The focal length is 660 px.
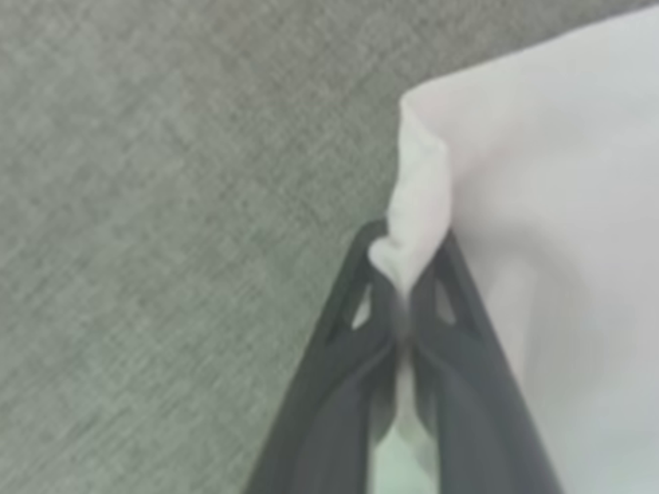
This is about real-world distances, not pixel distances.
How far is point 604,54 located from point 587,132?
0.037 ft

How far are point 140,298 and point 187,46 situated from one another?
0.134 ft

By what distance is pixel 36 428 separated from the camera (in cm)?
12.2

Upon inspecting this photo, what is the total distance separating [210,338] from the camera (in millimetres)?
111

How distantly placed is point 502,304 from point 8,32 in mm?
87

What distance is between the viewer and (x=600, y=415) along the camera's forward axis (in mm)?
99

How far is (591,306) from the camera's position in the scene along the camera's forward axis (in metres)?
0.096

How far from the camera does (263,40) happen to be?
0.320 feet

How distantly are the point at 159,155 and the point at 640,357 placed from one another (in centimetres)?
8.0

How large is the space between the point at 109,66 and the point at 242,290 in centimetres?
4.0

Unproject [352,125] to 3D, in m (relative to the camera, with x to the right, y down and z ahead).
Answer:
(0.003, -0.018, 0.098)

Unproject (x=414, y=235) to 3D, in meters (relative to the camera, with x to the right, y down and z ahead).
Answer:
(0.012, -0.002, 0.092)

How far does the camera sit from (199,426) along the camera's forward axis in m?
0.116

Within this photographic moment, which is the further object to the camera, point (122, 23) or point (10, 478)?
point (10, 478)

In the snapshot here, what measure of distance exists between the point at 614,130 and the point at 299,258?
51 mm

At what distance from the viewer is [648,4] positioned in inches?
3.31

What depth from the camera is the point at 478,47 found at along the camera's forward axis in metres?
0.091

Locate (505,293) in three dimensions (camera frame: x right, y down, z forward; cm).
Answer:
(2.7, 0.7, 9.9)

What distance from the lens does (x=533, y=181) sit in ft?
0.309

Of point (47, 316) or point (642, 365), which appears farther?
point (47, 316)
